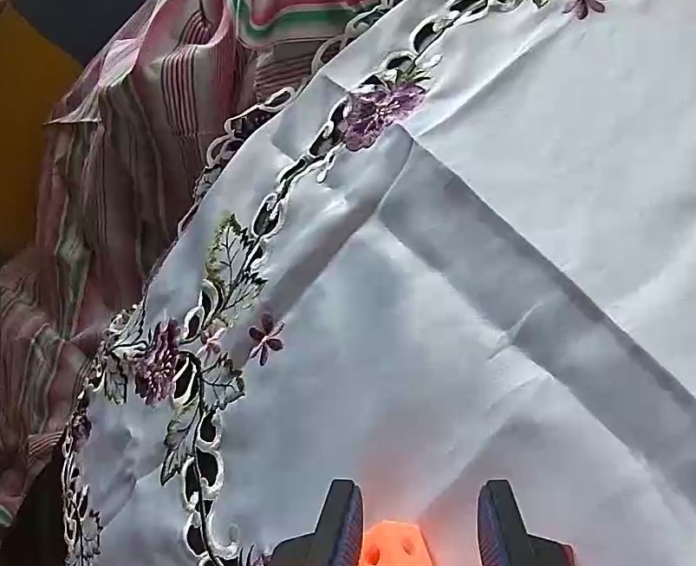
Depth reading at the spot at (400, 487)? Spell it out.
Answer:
twenty centimetres
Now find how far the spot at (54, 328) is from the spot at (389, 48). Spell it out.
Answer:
sixty centimetres
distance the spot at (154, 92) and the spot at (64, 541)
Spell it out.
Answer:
forty-two centimetres
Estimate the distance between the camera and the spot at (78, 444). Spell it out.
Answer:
forty-three centimetres
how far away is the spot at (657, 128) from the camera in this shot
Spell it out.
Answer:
nineteen centimetres
